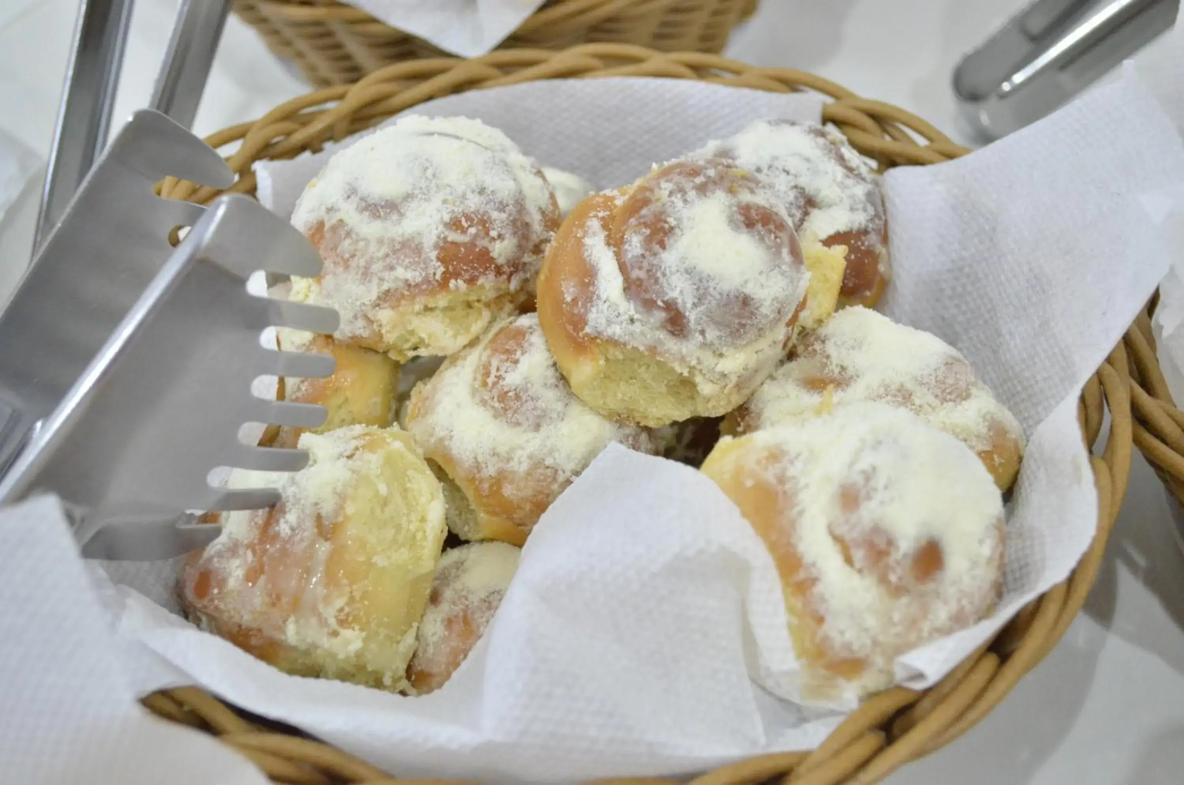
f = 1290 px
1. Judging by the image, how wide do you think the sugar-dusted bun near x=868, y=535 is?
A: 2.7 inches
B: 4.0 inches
A: 2.7 inches
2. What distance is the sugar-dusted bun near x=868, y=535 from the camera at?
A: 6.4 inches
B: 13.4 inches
B: 13.4 inches
